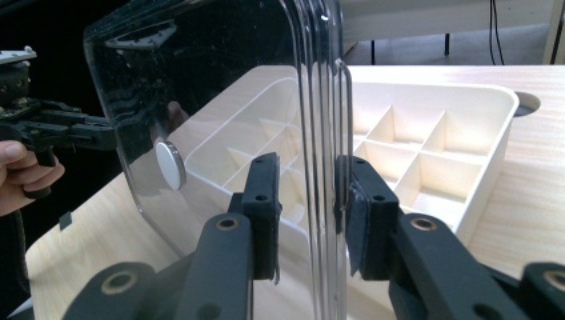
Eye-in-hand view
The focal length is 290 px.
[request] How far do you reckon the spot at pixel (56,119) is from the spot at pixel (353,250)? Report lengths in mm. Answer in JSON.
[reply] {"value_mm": 353}
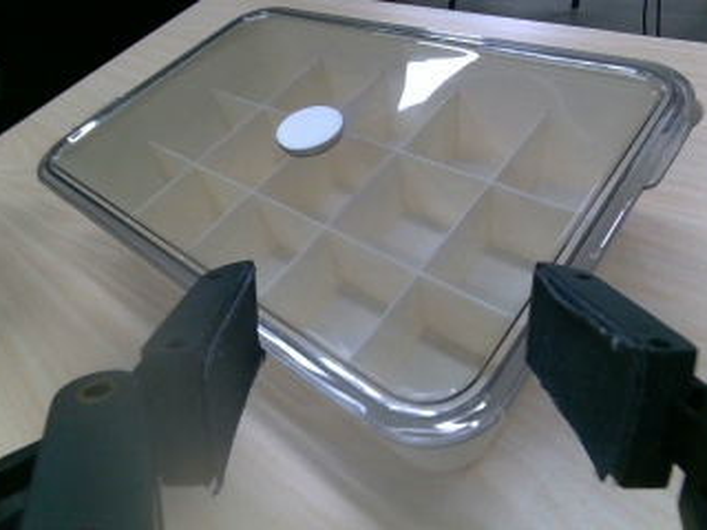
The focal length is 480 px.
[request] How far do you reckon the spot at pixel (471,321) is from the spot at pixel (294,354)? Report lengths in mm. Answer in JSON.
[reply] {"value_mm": 87}
